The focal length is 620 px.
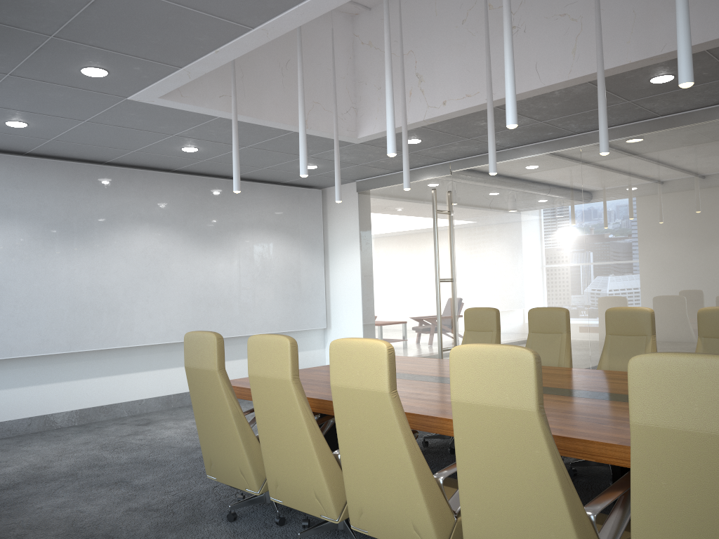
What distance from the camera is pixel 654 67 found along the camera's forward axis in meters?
5.45

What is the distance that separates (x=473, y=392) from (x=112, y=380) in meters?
7.07

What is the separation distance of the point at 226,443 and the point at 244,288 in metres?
5.68

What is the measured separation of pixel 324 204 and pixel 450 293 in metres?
3.23

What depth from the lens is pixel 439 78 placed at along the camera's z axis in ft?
22.0

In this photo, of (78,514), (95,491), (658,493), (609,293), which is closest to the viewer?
(658,493)

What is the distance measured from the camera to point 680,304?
7025 mm

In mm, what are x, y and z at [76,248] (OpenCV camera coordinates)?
(-3676, -269, 8099)

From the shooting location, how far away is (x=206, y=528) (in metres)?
4.43

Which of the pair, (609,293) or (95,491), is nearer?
(95,491)

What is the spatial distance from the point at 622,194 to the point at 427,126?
8.21ft

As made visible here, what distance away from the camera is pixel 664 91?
20.2ft

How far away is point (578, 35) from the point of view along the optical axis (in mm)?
5596

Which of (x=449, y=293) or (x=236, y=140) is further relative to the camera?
(x=449, y=293)

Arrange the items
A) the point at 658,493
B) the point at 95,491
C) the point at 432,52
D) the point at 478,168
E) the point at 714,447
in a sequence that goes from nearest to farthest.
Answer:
the point at 714,447 → the point at 658,493 → the point at 95,491 → the point at 432,52 → the point at 478,168

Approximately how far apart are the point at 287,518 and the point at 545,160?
5.71m

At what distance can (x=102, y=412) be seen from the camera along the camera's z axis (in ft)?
27.6

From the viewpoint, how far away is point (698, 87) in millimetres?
6068

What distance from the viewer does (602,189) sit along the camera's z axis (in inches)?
301

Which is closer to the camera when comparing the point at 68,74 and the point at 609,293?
the point at 68,74

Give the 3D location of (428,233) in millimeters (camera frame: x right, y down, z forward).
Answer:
(1064, -556, 9581)

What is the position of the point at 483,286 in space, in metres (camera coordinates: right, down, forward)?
(1.77, 0.25, 8.88)

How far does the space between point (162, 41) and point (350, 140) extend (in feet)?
11.3
